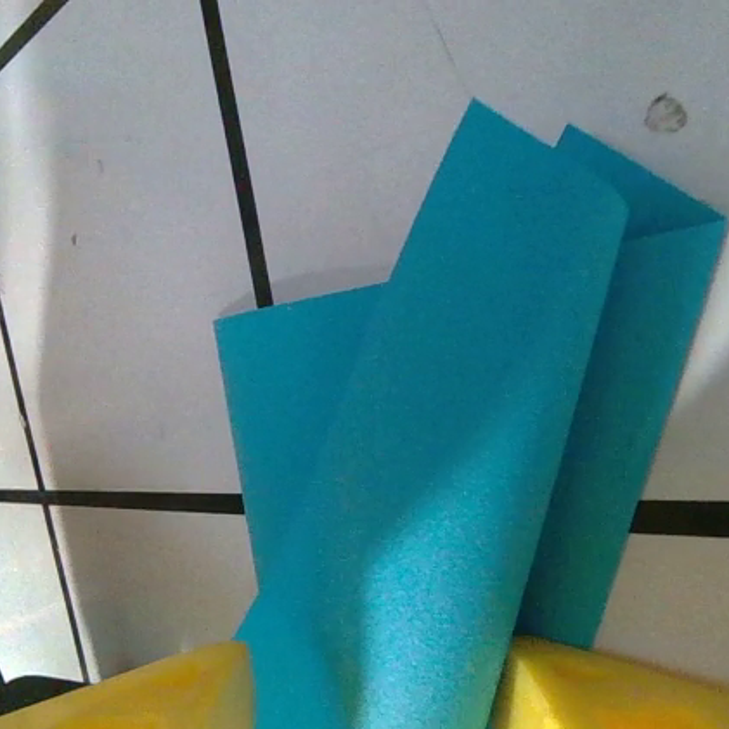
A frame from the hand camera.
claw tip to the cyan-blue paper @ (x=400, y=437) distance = 3.6 cm.
